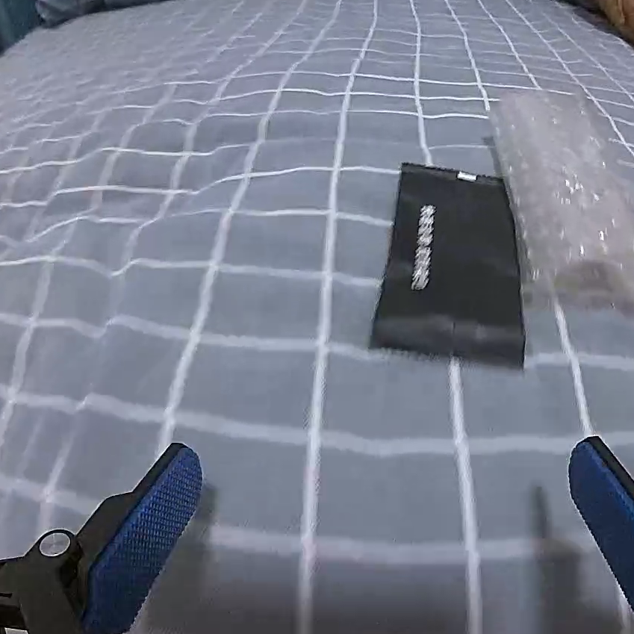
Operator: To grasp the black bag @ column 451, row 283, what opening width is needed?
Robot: 58 mm
